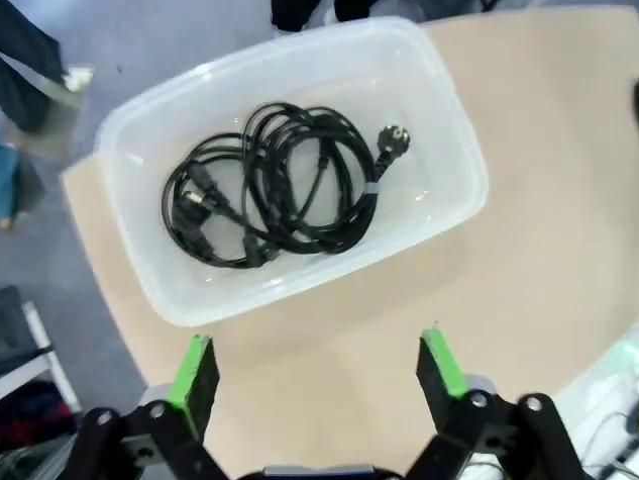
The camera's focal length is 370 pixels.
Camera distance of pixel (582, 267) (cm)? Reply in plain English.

In camera coordinates, pixel (582, 267) has a depth of 46.8 centimetres.

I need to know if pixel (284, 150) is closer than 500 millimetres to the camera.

yes

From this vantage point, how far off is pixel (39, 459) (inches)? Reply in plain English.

Looking through the camera, pixel (39, 459) is about 34.2 inches away.

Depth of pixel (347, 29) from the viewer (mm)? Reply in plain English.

In camera coordinates, pixel (347, 29) has a depth of 302 millimetres.

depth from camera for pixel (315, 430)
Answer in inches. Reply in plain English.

The depth of pixel (315, 430) is 16.6 inches.

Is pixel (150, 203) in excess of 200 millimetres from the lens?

yes

